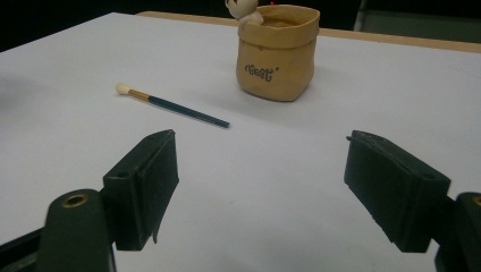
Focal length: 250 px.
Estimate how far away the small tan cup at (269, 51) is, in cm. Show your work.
True size ≈ 7.4 cm
Edges: (238, 48), (314, 56)
Size in pixels = sqrt((314 - 238)^2 + (56 - 48)^2) = 76 px
Distance = focal length * true size / size in pixels = 250 * 7.4 / 76 = 24.3 cm
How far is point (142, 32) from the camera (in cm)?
47.5
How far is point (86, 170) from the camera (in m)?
0.211
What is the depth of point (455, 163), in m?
0.185
